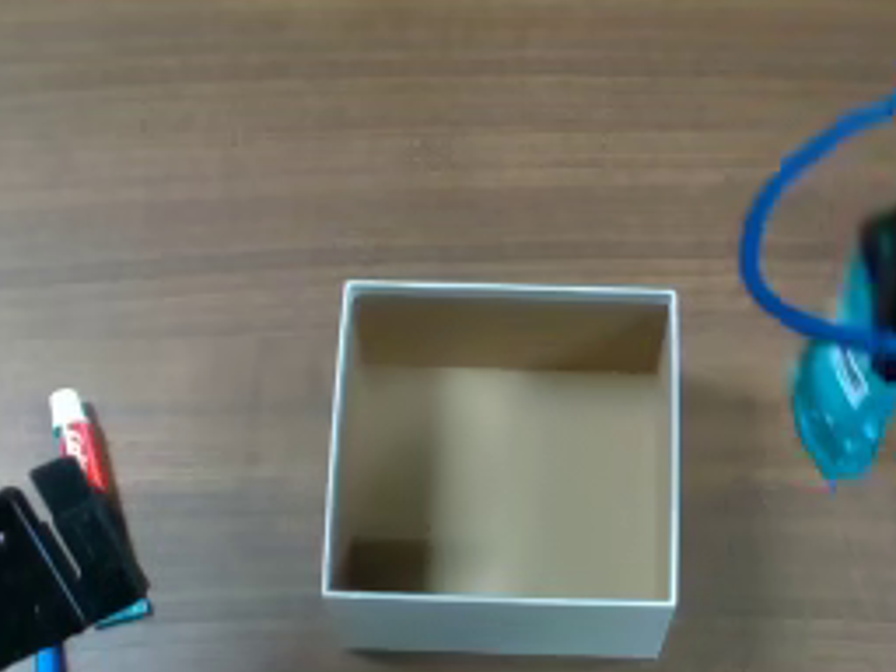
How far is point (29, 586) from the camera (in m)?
0.640
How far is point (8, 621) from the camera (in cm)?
64.1
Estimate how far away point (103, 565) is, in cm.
65.7
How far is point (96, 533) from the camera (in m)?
0.654
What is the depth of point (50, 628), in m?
0.644
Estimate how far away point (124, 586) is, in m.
0.659
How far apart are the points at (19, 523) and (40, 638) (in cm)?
4.8
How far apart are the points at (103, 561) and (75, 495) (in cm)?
3.0
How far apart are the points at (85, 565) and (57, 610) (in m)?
0.025
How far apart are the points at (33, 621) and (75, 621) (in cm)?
1.7
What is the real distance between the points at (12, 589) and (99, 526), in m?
0.043
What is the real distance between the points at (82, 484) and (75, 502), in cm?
0.8
